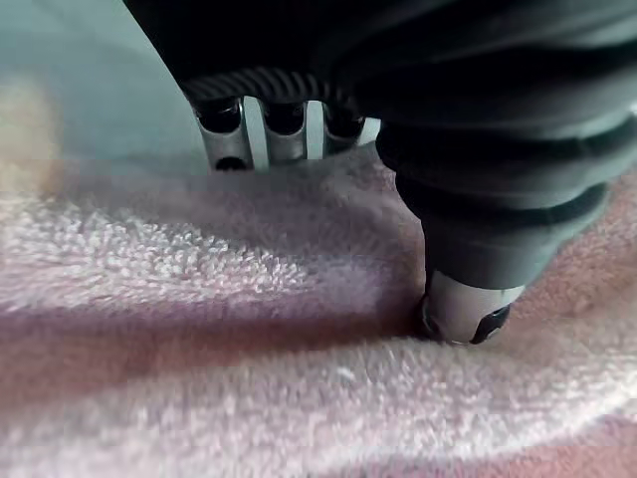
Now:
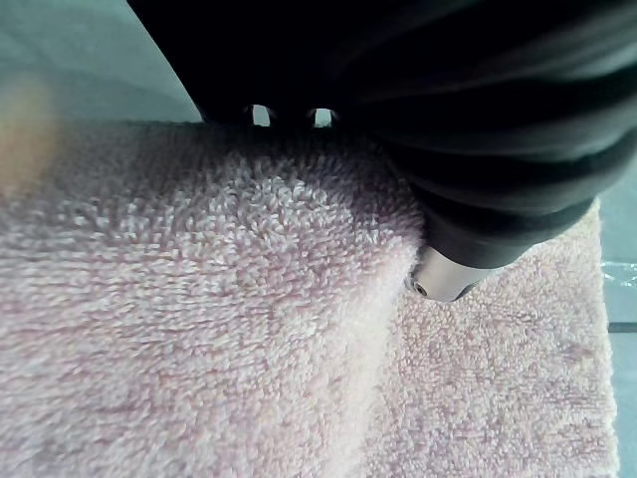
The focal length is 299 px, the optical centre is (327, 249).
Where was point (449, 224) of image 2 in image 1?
on the gripper
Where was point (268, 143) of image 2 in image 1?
moved
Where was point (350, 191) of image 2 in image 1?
moved
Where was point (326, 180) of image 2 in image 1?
moved
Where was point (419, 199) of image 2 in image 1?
on the gripper
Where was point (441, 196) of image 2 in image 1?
on the gripper
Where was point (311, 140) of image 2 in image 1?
moved
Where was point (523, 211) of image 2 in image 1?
on the gripper
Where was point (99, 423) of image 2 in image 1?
out of view
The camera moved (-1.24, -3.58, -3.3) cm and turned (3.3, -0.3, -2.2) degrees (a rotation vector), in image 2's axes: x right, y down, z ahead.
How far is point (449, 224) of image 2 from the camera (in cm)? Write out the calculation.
Same point in image 1: it moves with the camera, so can't triangulate
Depth ≈ 7.2 cm
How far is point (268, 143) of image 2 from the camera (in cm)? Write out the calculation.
Same point in image 1: it moved, so can't triangulate
Depth ≈ 8.5 cm
